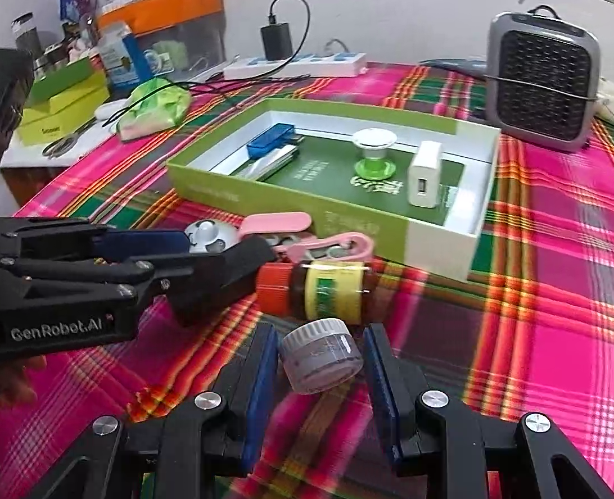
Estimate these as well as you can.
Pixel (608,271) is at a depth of 16.4 centimetres.
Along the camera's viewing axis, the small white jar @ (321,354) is 11.1 centimetres out.
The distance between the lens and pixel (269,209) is 23.0 centimetres.
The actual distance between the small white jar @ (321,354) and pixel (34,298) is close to 10.1 centimetres.
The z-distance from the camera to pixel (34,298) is 8.9 centimetres.
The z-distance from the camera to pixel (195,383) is 16.0 centimetres.
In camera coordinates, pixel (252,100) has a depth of 46.0 centimetres.
